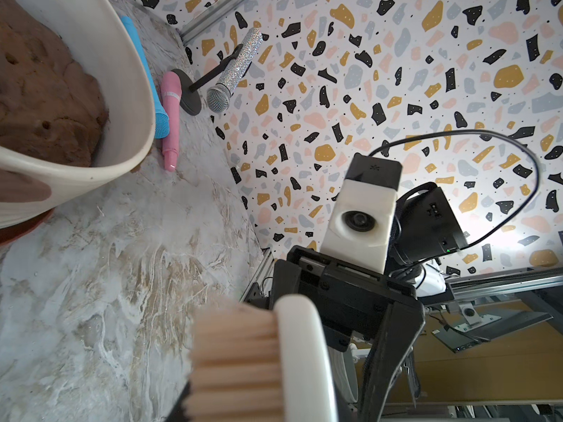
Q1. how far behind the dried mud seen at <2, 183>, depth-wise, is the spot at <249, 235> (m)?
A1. 0.645

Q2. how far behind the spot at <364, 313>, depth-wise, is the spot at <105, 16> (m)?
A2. 0.037

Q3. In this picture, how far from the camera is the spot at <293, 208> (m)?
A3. 0.877

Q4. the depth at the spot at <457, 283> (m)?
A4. 0.857

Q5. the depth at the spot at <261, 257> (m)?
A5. 0.808

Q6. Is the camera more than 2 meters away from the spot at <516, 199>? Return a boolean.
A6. false

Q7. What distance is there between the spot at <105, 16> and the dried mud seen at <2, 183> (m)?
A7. 0.188

